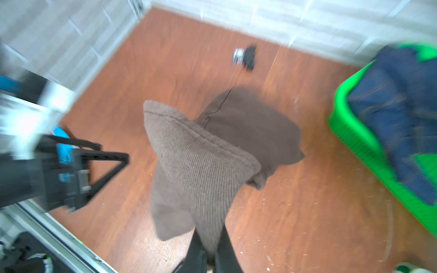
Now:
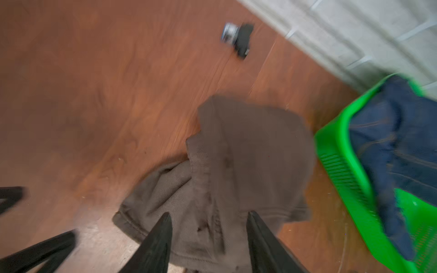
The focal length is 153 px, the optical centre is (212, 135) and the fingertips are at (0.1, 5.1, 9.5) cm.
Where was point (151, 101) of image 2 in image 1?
[188, 111]
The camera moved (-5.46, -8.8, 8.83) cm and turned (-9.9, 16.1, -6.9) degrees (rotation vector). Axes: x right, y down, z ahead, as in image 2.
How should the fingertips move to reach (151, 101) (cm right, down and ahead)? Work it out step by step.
Match in image 1: (188, 111)
Lens distortion: small
With the camera's turn undone = (188, 111) rotated by (9.9, -16.1, 6.9) degrees = (144, 73)
Disparity in y = 73 - 101 = -28 px
Pixels from centre = 73 - 135 = -62 px
Depth = (focal length * move down - pixels from centre * move ahead) / disparity = (153 * (-8.8) - (-62) * 8.83) / (-28) = (-1346.4 - (-547.46)) / (-28) = -798.94 / (-28) = 28.5 cm
Right of the camera: about -11.5 cm
Down from the camera: about -5.8 cm
Offset = (right, down, depth) - fingertips = (-11.5, -5.8, 28.5) - (0.1, 5.1, 9.5) = (-11.6, -10.9, 19.0) cm
If I closed now, would that point be between the fingertips? no
